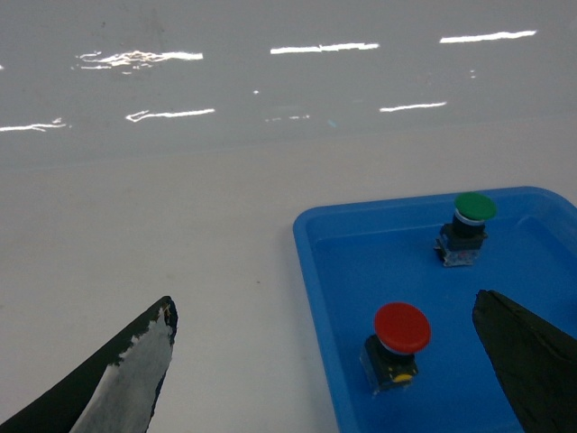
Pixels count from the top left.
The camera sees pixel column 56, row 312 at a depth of 14in.
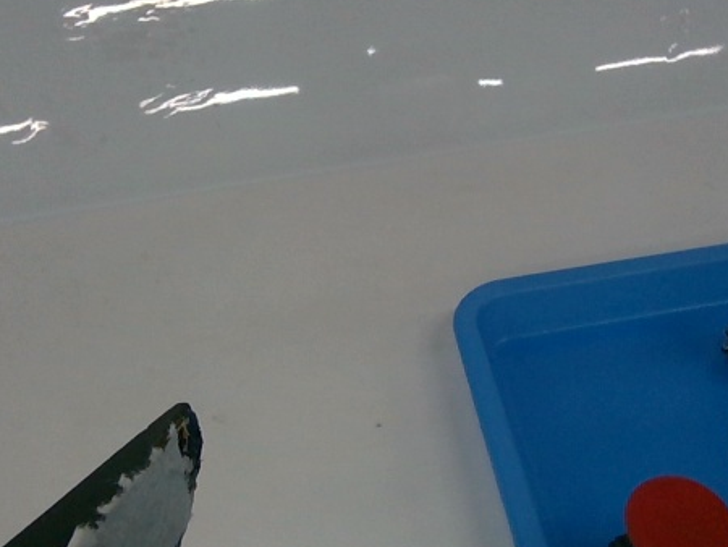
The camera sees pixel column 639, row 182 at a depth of 20in.
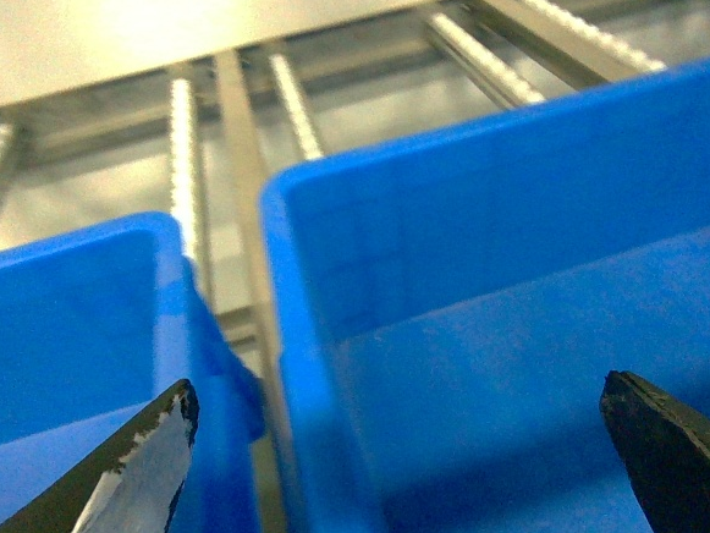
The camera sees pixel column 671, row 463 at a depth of 3in.
